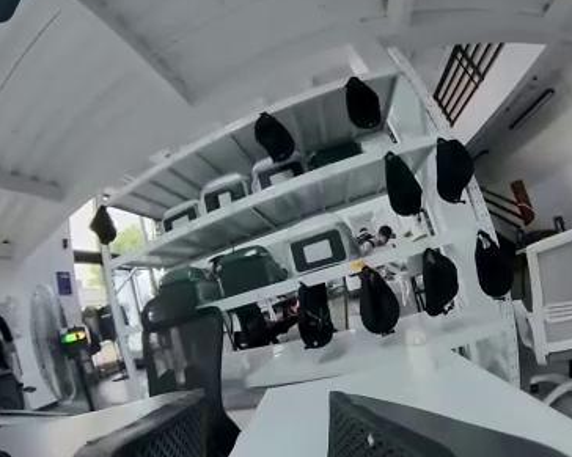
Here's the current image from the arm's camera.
From where the picture was taken, pixel x=238, y=170 is about 63 inches away.
Pixel x=151, y=134 and pixel x=291, y=145 are 69 inches apart.
The estimated distance from pixel x=299, y=394 to pixel x=238, y=170 is 54 inches.
Relative to the camera, pixel x=151, y=134 sits at a depth of 83 inches.
Pixel x=63, y=190 has a depth from the camera of 89 inches.
Measured point to point, pixel x=63, y=190 and pixel x=392, y=416 are 140 inches apart.
Measured from the camera, pixel x=332, y=380 is 27 inches away.
